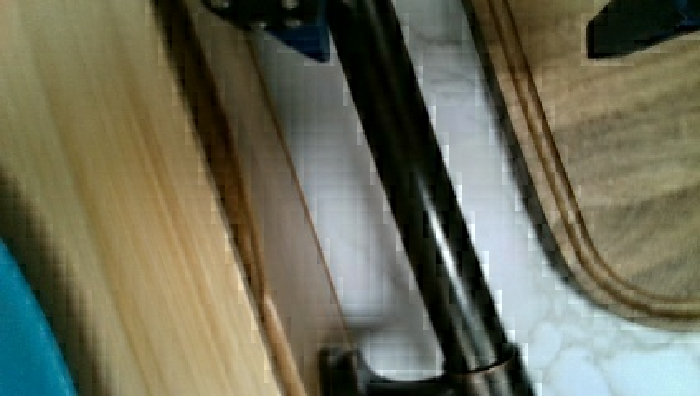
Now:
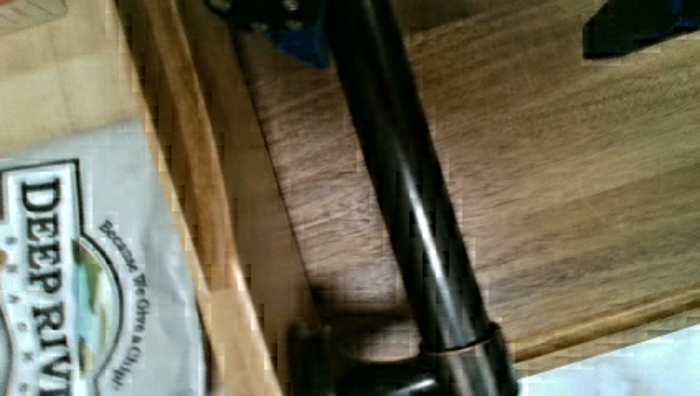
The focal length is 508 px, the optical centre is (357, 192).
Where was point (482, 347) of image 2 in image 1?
moved
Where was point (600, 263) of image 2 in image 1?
out of view
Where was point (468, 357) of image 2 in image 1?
moved
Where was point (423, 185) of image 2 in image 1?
moved
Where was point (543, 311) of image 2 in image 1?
out of view
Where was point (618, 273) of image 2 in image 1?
out of view
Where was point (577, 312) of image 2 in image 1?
out of view
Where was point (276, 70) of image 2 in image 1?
out of view
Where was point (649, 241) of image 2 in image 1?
out of view
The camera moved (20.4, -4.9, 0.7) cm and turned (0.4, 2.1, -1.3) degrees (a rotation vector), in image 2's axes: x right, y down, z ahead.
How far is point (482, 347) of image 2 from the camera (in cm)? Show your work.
In image 1: it moved, so can't triangulate
Depth ≈ 14.7 cm
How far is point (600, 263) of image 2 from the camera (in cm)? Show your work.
In image 1: out of view, so can't triangulate
Depth ≈ 21.5 cm
